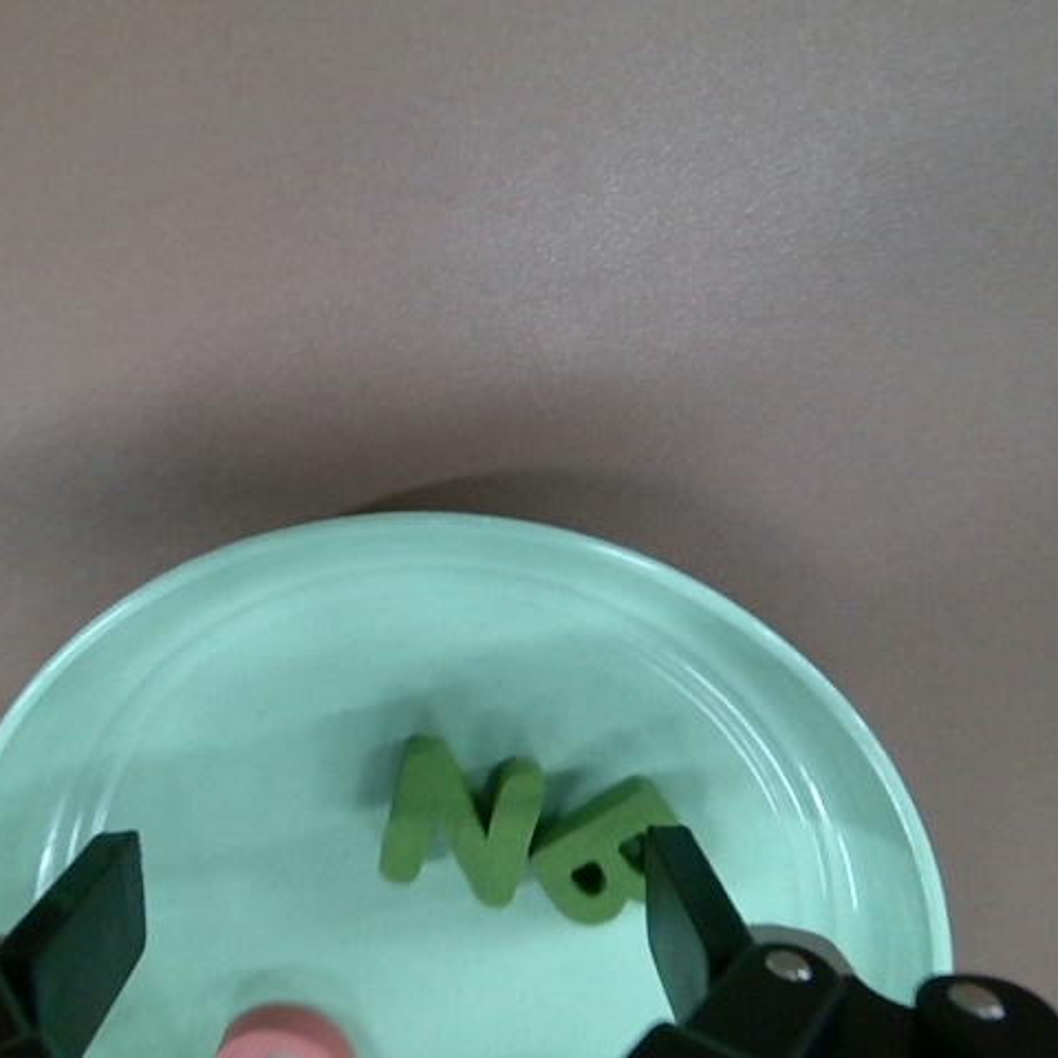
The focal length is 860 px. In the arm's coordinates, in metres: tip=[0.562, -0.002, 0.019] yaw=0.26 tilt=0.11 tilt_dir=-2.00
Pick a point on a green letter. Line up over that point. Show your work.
Green letter: pixel (433, 799)
Where the gripper would land: (401, 809)
Offset right in the picture ≈ 0.007 m
Offset up in the picture ≈ 0.002 m
Picture right, in the arm's axes = (cos(yaw), sin(yaw)) = (cos(0.26), sin(0.26)) = (0.966, 0.257)
Picture up, in the arm's axes = (-sin(yaw), cos(yaw)) = (-0.257, 0.966)
Move = offset right × picture right + offset up × picture up = 0.007 × (0.966, 0.257) + 0.002 × (-0.257, 0.966) = (0.006, 0.004) m
New position = tip + move = (0.562, -0.002) + (0.006, 0.004) = (0.568, 0.002) m
Length of the move = √(0.006² + 0.004²) = 0.007 m
Lined up already (within 0.02 m)? 0.007 < 0.02, so yes
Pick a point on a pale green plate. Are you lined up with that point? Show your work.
Pale green plate: pixel (228, 717)
Where the gripper would land: (401, 809)
Offset right in the picture ≈ -0.037 m
Offset up in the picture ≈ 0.017 m
Picture right, in the arm's axes = (cos(yaw), sin(yaw)) = (cos(0.26), sin(0.26)) = (0.966, 0.257)
Picture up, in the arm's axes = (-sin(yaw), cos(yaw)) = (-0.257, 0.966)
Move = offset right × picture right + offset up × picture up = -0.037 × (0.966, 0.257) + 0.017 × (-0.257, 0.966) = (-0.040, 0.007) m
New position = tip + move = (0.562, -0.002) + (-0.040, 0.007) = (0.522, 0.005) m
Length of the move = √((-0.040)² + 0.007²) = 0.041 m
Lined up (within 0.02 m)? 0.041 ≥ 0.02, so no
